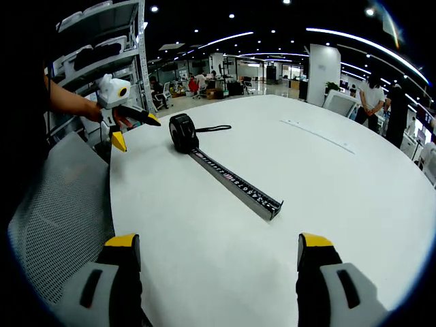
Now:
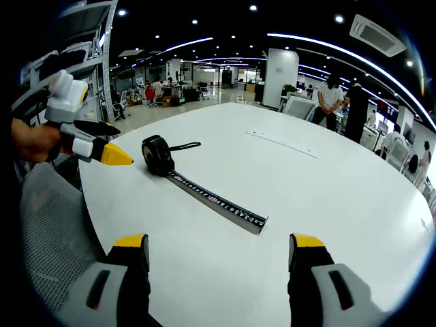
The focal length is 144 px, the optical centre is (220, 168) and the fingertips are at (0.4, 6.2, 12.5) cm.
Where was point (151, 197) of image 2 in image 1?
[169, 171]
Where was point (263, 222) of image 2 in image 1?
[277, 207]
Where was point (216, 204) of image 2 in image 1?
[231, 182]
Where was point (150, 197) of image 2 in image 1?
[168, 171]
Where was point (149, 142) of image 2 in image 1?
[175, 118]
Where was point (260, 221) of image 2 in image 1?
[273, 205]
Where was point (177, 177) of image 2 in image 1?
[199, 154]
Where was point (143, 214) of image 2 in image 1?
[159, 187]
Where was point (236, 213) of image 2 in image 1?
[249, 193]
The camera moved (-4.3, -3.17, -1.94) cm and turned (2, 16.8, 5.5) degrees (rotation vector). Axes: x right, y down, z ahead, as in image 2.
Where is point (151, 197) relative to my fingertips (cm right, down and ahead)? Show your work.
In image 1: (169, 171)
Lens distortion: too large to triangulate
Estimated depth ≈ 26.5 cm
Right of the camera ≈ -14.0 cm
Down from the camera ≈ 6.0 cm
Offset = (right, down, depth) − fingertips = (-14.0, 6.0, 26.5) − (0.4, 6.2, 12.5) = (-14.4, -0.2, 14.0) cm
Is that point where the fingertips would close? no
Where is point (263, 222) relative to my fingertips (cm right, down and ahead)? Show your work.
In image 1: (277, 207)
Lens distortion: small
Without the rotation = (277, 207) rotated by (-2, -16.8, -5.5) degrees = (236, 206)
Parallax in x = 236 − 263 = -27 px
Pixels from centre = 236 − 220 = 16 px
Depth = (focal length × move right − pixels from centre × move ahead) / parallax = (144 × (-4.3) − 16 × (-1.94)) / (-27) = (-619.2 − (-31.04)) / (-27) = -588.16 / (-27) = 21.8 cm
Right of the camera ≈ 7.2 cm
Down from the camera ≈ 8.9 cm
Offset = (right, down, depth) − fingertips = (7.2, 8.9, 21.8) − (0.4, 6.2, 12.5) = (6.8, 2.7, 9.3) cm
Is that point where the fingertips would close? no
